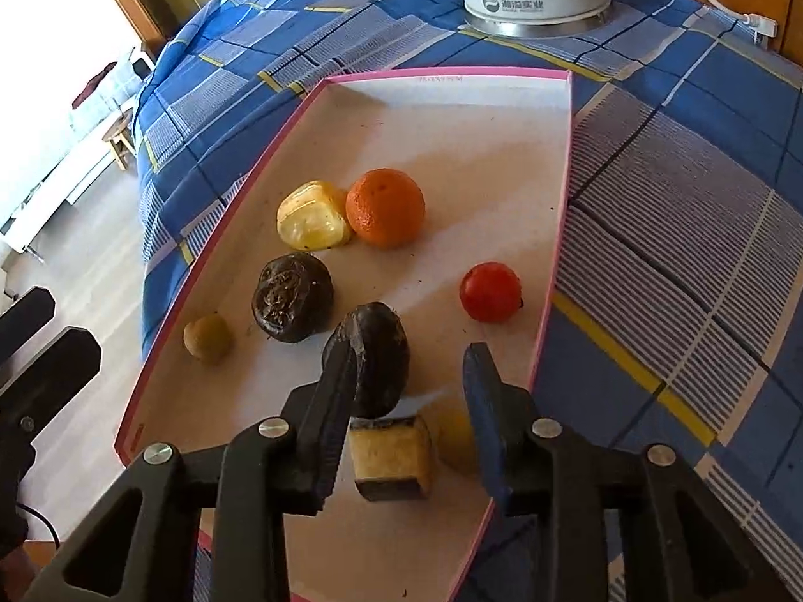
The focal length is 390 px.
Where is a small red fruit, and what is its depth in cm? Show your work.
Pixel: (489, 288)
Edge pixels: (486, 262), (493, 322)
Apparent size = √((493 - 486)² + (322 - 262)²) = 60 px
Real size ≈ 2.5 cm
Depth = focal length · real size / apparent size = 390 · 2.5 / 60 = 16.2 cm
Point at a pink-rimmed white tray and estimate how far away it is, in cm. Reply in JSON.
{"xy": [482, 138], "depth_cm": 23.5}
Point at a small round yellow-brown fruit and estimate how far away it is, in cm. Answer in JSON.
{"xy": [206, 337], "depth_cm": 18.5}
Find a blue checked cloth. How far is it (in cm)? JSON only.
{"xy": [731, 190], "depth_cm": 16.9}
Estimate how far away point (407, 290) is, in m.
0.19
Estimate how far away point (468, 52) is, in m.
0.30
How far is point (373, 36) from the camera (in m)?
0.36
